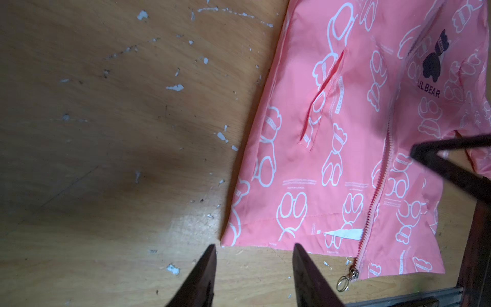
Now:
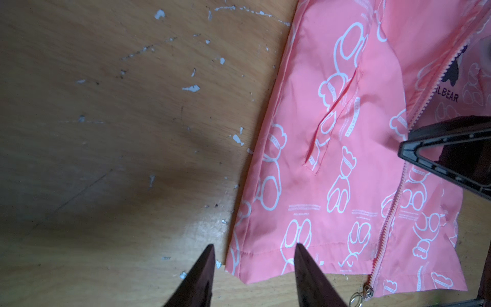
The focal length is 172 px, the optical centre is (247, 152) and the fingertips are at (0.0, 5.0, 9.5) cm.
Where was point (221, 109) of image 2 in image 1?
[206, 107]
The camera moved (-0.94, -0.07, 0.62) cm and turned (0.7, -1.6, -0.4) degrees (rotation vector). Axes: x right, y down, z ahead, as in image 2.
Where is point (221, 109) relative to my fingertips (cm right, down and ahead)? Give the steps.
In image 1: (206, 107)
Lens distortion: small
Corrected for the turn = (206, 107) rotated by (-0.7, 1.6, 0.4) degrees = (211, 109)
Shift in x = 211 - 221 = -10 px
Pixels from centre = 211 - 247 = -36 px
Depth = (focal length * move right - pixels from centre * move ahead) / shift = (172 * (-0.94) - (-36) * 0.62) / (-10) = (-161.68 - (-22.32)) / (-10) = -139.36 / (-10) = 13.9 cm
Right of the camera: about -2.1 cm
Down from the camera: about -3.3 cm
Offset = (right, down, depth) - fingertips = (-2.1, -3.3, 13.9) - (0.0, 5.0, 9.5) = (-2.1, -8.3, 4.4) cm
Would the fingertips close on that exact spot? no
